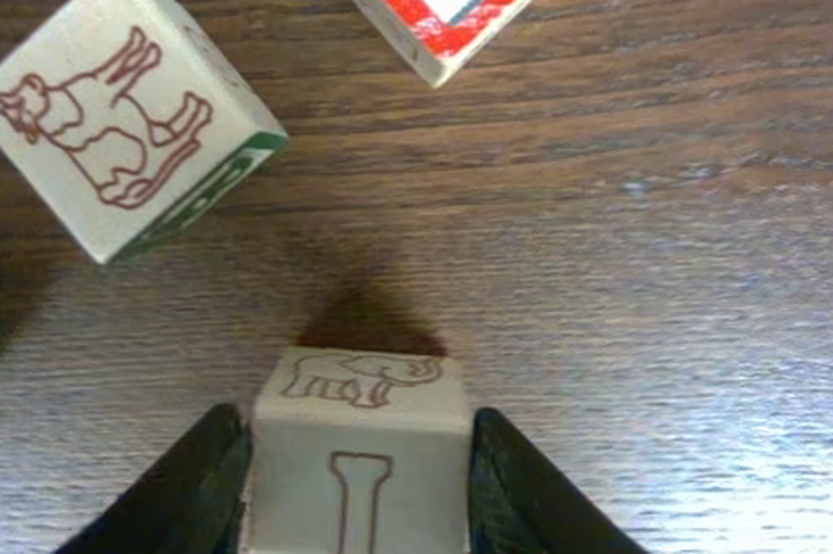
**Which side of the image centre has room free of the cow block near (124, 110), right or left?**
right

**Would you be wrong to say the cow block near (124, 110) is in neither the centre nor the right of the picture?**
no

